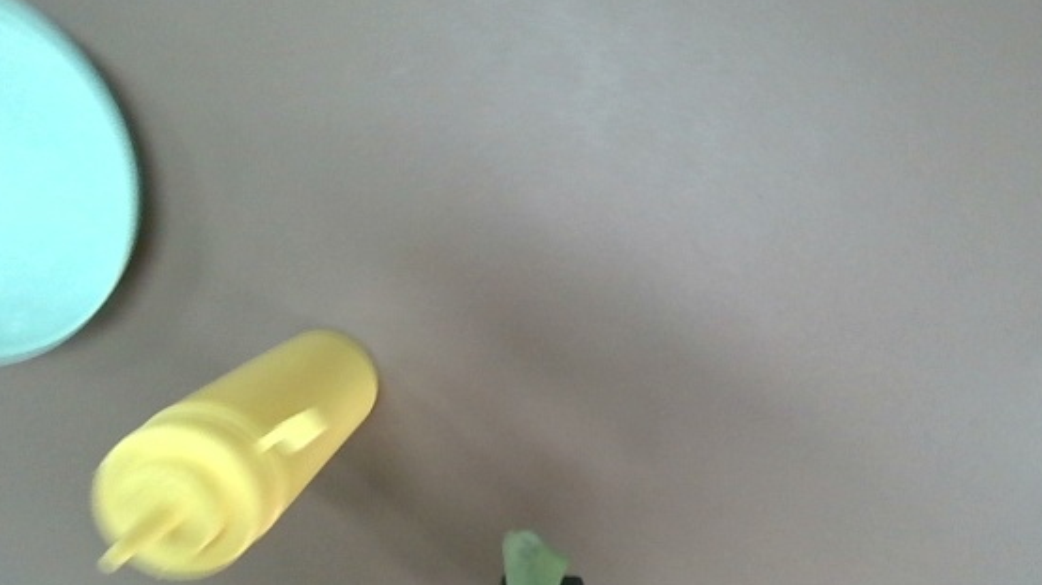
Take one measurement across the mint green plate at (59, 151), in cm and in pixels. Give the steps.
True span ≈ 16.1 cm
Edges: (63, 34), (63, 341)
Apparent span = 341 - 34 = 307 px
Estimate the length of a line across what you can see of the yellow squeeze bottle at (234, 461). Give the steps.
True span ≈ 5.9 cm
Edges: (188, 398), (276, 518)
Apparent span = sqrt((276 - 188)^2 + (518 - 398)^2) = 149 px
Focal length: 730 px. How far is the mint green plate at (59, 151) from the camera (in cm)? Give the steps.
Distance from the camera = focal length * true span / apparent span = 730 * 16.1 / 307 = 38.3 cm
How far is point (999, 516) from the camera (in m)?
0.450
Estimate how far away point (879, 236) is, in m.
0.410
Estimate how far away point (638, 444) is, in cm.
43.9
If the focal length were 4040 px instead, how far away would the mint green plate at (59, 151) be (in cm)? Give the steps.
Distance from the camera = focal length * true span / apparent span = 4040 * 16.1 / 307 = 211.9 cm
